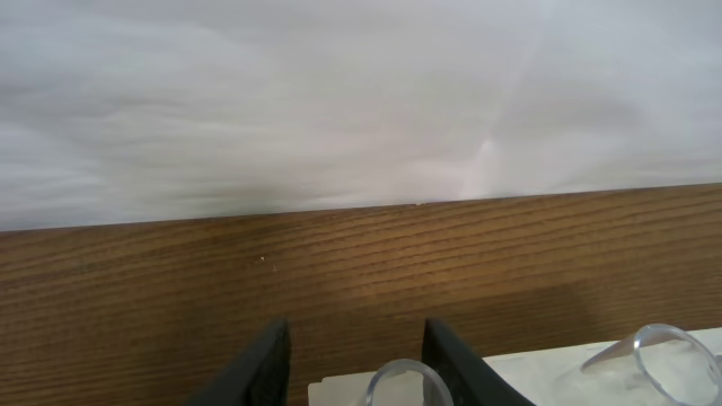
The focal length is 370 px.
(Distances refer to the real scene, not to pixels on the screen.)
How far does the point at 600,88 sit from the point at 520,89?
0.186ft

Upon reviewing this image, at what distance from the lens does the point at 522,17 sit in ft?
0.621

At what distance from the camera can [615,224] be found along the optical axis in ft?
0.921

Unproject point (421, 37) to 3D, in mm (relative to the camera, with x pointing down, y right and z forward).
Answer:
(-86, 35, 189)

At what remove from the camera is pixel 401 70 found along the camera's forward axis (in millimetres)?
201

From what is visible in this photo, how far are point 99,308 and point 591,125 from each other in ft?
1.103

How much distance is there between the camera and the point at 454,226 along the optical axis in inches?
10.54

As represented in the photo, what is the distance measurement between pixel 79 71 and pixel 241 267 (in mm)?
134

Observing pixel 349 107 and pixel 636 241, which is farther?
pixel 636 241

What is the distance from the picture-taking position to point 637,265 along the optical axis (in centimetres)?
25.6

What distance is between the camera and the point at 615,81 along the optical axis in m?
0.229

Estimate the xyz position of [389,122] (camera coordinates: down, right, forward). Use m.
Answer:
(-0.050, 0.022, 0.225)

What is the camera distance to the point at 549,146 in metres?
0.262

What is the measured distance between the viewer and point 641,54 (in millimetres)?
218

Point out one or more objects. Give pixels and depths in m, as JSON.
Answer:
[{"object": "pale wall", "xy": [361, 102], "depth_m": 0.211}]

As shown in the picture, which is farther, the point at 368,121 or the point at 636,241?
the point at 636,241

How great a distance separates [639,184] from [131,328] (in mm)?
394

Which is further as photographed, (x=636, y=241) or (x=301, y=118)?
(x=636, y=241)
